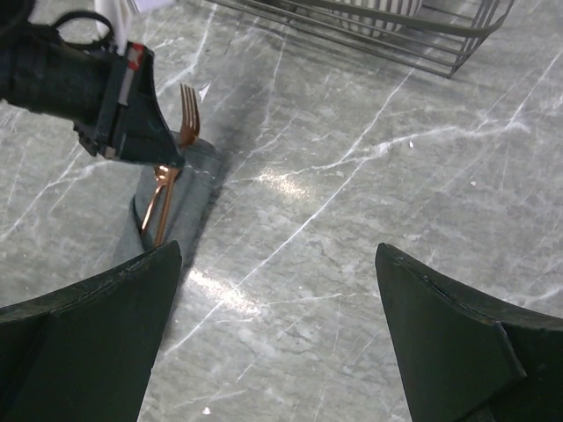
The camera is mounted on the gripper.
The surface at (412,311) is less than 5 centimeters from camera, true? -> no
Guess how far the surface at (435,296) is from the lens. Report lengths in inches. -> around 3.5 inches
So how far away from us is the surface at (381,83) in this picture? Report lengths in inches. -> around 15.6 inches
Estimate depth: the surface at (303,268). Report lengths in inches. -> around 15.5 inches
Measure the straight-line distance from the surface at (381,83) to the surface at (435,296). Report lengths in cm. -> around 35.5 centimeters
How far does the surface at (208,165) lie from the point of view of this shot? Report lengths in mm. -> around 399 millimeters
